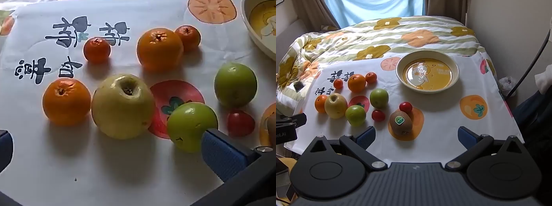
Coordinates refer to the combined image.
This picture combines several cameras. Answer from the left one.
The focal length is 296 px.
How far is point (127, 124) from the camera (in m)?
0.304
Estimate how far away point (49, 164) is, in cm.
32.4
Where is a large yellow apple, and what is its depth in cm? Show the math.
Position in the image: (122, 106)
Opposite edges: (123, 73), (123, 139)
Apparent span = 139 − 73 = 66 px
Physical span ≈ 7.2 cm
Depth = focal length × physical span ÷ apparent span = 296 × 7.2 ÷ 66 = 32.3 cm
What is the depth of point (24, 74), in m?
0.418
